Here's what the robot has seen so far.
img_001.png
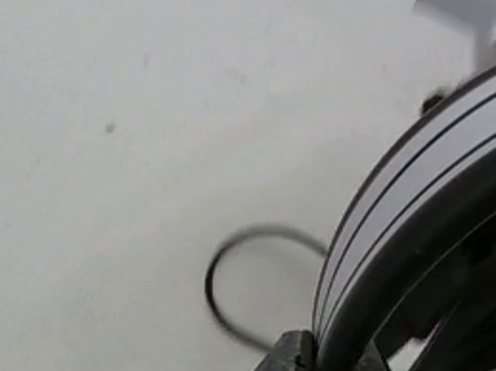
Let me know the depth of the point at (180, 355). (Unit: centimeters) 46.9 centimetres.
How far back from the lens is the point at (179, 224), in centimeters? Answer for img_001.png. 52.4 centimetres.
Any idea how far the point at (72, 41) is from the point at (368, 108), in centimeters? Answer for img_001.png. 23.4 centimetres.
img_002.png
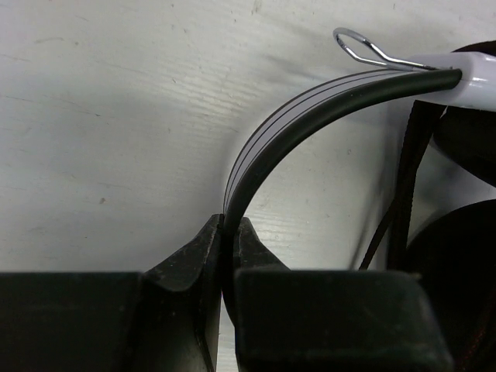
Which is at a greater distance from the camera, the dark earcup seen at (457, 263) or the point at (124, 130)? The dark earcup seen at (457, 263).
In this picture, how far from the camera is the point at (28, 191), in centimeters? 13.5 centimetres.
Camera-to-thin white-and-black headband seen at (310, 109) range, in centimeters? 11.2 centimetres.
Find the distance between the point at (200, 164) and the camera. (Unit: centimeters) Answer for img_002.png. 15.1 centimetres.
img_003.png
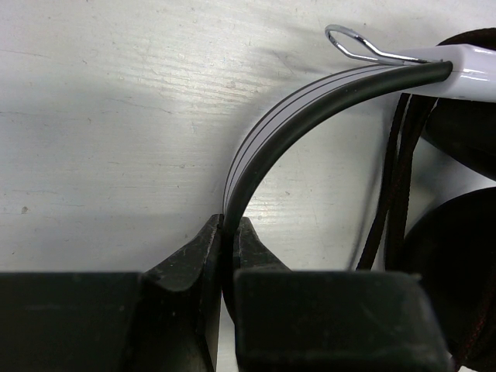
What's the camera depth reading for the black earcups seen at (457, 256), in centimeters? 17.1 centimetres.
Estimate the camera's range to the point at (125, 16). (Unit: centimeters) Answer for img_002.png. 13.0 centimetres.
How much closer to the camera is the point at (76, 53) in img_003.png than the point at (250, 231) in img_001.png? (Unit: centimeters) 41.0 centimetres.
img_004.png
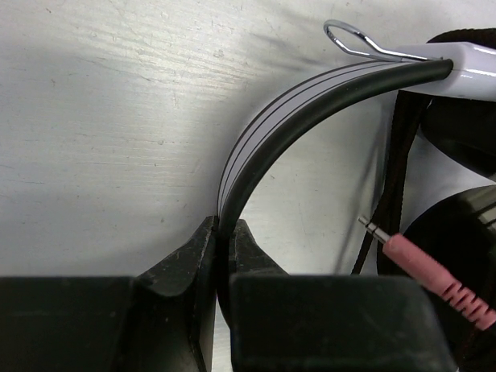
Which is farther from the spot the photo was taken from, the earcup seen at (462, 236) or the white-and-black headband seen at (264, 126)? The earcup.
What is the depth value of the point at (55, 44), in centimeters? 10.6 centimetres.
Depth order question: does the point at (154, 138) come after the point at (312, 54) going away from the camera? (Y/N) N.
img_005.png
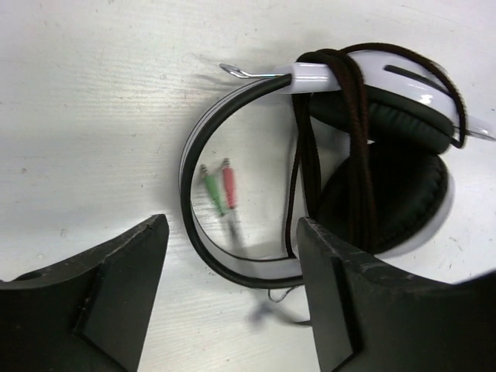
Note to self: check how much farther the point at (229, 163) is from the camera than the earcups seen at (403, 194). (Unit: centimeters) 4.0 centimetres.
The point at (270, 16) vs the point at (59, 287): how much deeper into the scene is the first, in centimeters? 16.0 centimetres.
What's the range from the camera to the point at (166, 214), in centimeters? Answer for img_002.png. 15.3 centimetres.
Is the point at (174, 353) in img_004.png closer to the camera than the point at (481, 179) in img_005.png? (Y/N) Y.
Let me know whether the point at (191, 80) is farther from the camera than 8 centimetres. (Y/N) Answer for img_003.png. Y.
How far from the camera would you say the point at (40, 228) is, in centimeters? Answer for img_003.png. 12.9 centimetres.
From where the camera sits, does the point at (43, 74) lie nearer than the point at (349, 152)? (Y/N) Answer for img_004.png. Y.
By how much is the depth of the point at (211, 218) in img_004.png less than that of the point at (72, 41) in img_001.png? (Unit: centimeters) 46.9 centimetres.
